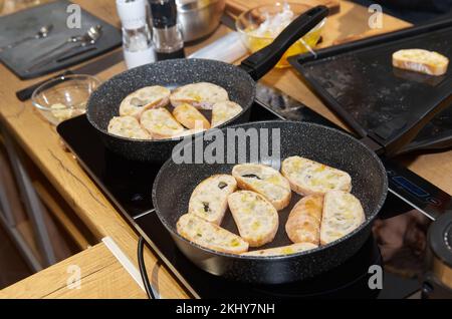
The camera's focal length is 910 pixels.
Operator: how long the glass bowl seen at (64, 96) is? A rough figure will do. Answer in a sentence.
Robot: It measures roughly 0.1 meters.
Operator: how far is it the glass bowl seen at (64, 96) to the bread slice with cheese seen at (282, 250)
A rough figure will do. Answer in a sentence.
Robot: The distance is about 0.6 meters.
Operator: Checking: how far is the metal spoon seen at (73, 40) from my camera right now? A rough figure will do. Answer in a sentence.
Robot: It's 1.7 meters away.
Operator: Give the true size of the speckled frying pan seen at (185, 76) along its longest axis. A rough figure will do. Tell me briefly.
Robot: About 0.4 meters, I think.
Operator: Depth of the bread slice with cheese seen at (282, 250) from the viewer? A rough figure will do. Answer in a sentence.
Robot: The depth is 1.0 meters.
